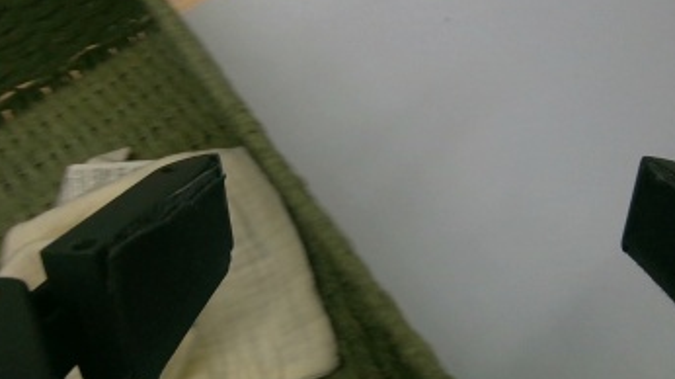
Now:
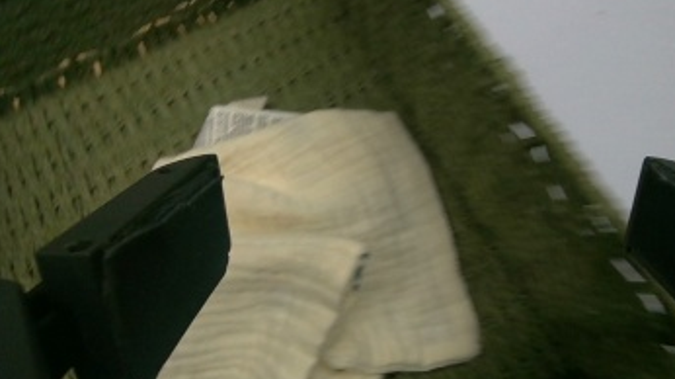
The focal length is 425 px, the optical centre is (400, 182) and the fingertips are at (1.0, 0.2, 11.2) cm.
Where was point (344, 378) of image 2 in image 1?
out of view
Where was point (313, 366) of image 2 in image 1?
out of view
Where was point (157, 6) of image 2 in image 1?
[13, 74]
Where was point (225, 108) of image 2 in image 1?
[83, 165]
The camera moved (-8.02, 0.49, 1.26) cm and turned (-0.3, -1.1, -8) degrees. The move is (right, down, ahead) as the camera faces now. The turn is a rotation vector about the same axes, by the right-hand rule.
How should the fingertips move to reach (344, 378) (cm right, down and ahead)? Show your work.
Match in image 1: out of view, so can't triangulate
Estimated depth ≈ 20.2 cm
Right of the camera = (x − centre x) × depth ÷ focal length = (344 − 400) × 20.2 ÷ 425 = -2.7 cm
Down from the camera = (y − centre y) × depth ÷ focal length = (378 − 182) × 20.2 ÷ 425 = 9.3 cm
Offset = (right, down, depth) − fingertips = (-2.7, 9.3, 20.2) − (1.0, 0.2, 11.2) = (-3.7, 9.1, 9.0) cm
Between the fingers? no
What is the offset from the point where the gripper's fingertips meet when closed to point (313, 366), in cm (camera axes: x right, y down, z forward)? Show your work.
Match in image 1: out of view, so can't triangulate
Estimated depth ≈ 18.9 cm
Right of the camera = (x − centre x) × depth ÷ focal length = (313 − 400) × 18.9 ÷ 425 = -3.9 cm
Down from the camera = (y − centre y) × depth ÷ focal length = (366 − 182) × 18.9 ÷ 425 = 8.2 cm
Offset = (right, down, depth) − fingertips = (-3.9, 8.2, 18.9) − (1.0, 0.2, 11.2) = (-4.9, 8.0, 7.7) cm
Between the fingers? no
